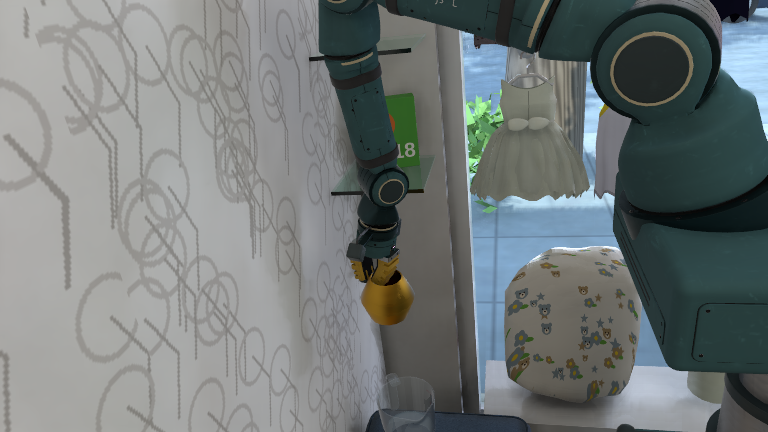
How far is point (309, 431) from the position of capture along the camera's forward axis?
3.317 ft

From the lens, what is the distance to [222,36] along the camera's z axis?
730 millimetres

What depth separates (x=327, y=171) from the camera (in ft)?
3.75

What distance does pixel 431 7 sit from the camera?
617mm

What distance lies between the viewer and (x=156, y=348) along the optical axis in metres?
0.58

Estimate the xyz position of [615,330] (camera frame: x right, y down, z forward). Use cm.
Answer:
(49.8, 24.6, 117.5)

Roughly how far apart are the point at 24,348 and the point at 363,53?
1.676 ft

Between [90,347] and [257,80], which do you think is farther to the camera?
[257,80]

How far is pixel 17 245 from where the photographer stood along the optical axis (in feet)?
1.38

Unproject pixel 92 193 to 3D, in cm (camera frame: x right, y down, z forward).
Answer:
(-26.5, -2.0, 49.6)

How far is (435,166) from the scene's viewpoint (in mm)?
1327

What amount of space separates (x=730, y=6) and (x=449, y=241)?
0.78 metres

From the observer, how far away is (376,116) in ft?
2.61

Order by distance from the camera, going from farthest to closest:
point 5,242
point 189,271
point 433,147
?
point 433,147, point 189,271, point 5,242

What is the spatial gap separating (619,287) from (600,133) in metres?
0.35

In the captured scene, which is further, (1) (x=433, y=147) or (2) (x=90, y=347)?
(1) (x=433, y=147)

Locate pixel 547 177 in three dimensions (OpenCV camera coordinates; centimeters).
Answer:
(38.5, -9.1, 128.7)

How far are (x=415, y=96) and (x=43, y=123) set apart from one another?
2.996 ft

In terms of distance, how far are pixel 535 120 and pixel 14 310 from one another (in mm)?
1060

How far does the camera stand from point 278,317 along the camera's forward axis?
0.89 meters

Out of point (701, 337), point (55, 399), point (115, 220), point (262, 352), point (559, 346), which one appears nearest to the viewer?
point (55, 399)

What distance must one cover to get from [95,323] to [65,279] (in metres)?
0.06
